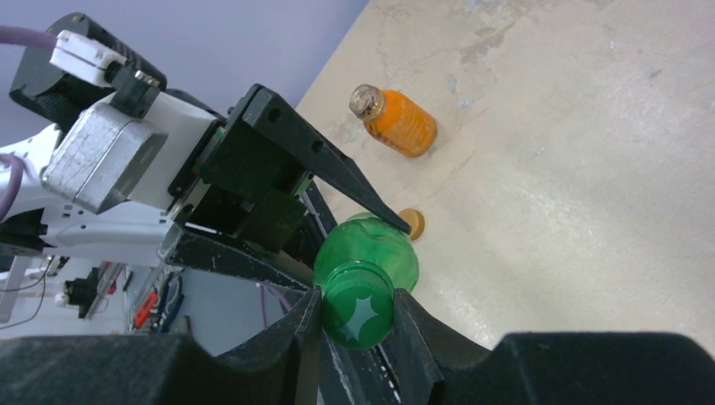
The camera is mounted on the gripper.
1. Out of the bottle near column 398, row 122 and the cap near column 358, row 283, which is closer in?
The cap.
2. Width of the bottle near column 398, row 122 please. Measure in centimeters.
5.8 cm.
